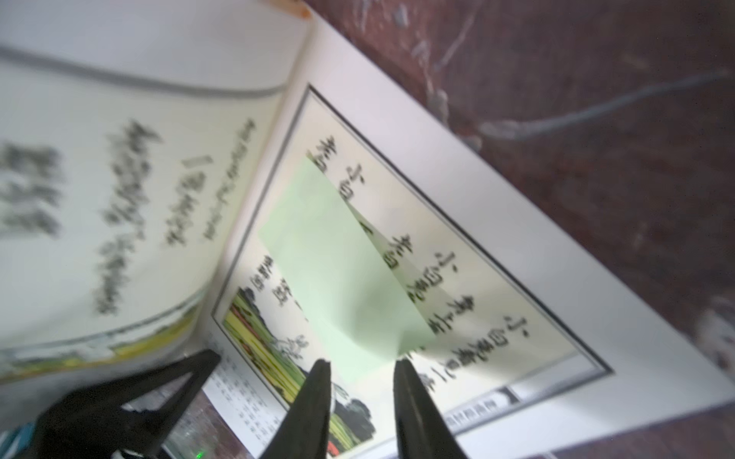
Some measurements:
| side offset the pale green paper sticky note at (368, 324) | right: 0.1 inches |
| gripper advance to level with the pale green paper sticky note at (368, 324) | 0.8 inches |
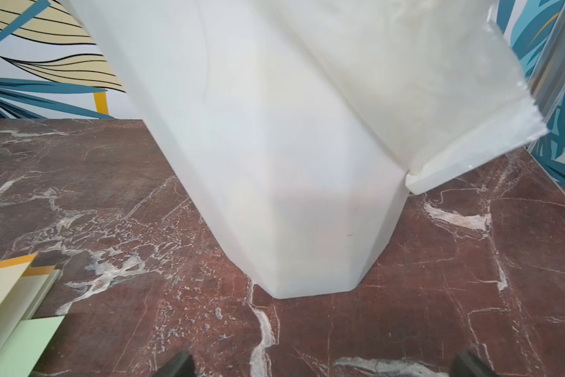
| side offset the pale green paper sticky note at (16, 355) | left: 8.3 inches |
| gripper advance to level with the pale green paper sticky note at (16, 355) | 2.3 inches |
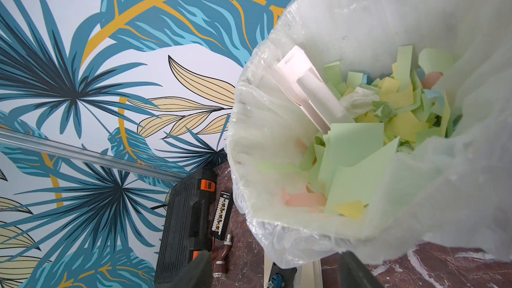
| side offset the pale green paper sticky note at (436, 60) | right: 4.6 inches |
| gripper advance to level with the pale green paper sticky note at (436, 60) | 3.6 inches |
